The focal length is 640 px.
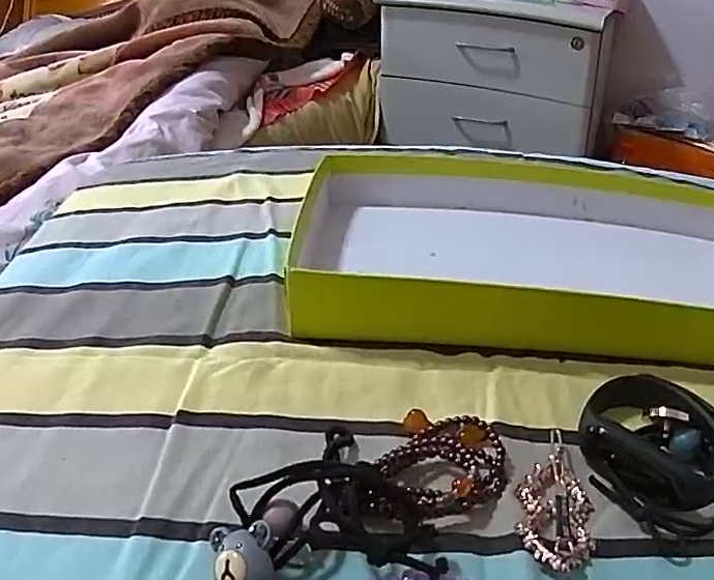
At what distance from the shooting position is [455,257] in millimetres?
337

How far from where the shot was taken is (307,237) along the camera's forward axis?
0.318m

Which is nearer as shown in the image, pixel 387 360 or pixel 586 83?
pixel 387 360

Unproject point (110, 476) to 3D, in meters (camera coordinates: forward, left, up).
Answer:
(0.209, 0.089, -0.063)

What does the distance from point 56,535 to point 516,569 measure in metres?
0.152

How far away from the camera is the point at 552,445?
8.74 inches

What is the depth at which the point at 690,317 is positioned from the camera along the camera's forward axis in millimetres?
249

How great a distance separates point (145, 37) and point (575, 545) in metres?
1.164

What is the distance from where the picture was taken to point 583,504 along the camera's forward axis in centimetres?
19.6

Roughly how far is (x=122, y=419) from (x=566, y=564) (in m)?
0.172

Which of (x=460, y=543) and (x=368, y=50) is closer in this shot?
(x=460, y=543)

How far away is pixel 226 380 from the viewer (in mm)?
252

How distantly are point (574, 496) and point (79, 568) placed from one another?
0.548ft

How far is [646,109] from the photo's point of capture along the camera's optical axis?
1325mm

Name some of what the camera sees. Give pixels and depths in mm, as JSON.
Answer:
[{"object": "green box", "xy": [560, 313], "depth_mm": 256}]

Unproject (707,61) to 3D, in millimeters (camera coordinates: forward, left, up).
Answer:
(1268, -792, 582)

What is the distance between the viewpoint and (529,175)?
1.255ft

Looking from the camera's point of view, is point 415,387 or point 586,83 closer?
point 415,387
